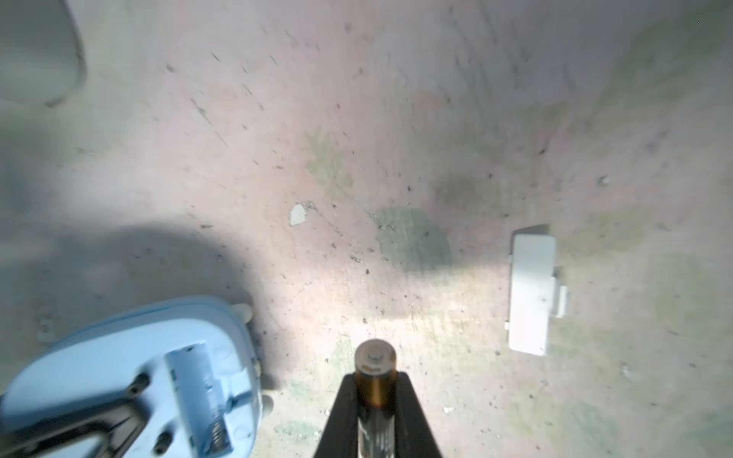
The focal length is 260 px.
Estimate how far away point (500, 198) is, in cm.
12.3
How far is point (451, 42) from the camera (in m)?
0.113
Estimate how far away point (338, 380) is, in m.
0.161
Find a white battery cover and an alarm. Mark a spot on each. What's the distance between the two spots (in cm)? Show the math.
White battery cover: at (531, 294), depth ≈ 12.8 cm
Alarm: at (130, 357), depth ≈ 11.1 cm
Offset across the image ≈ 18.5 cm
Depth offset = 12.8 - 11.1 = 1.7 cm
Distance = √(offset across the image² + depth offset²) = √(18.5² + 1.7²) = 18.6 cm
